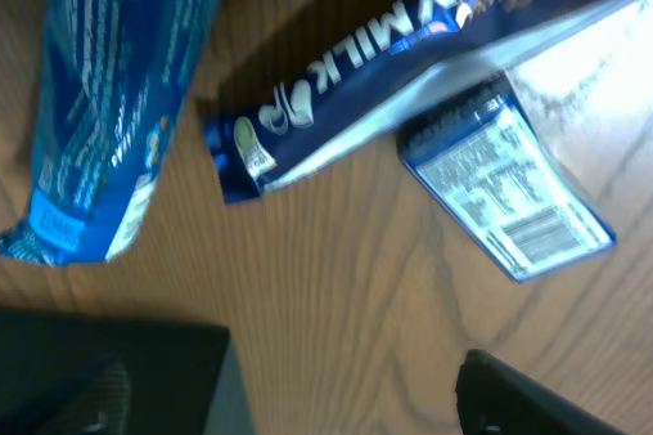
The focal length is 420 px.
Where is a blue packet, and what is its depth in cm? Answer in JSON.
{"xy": [122, 44], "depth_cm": 11.0}
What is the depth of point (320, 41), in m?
0.137
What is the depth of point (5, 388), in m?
0.229
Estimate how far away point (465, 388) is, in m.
0.089
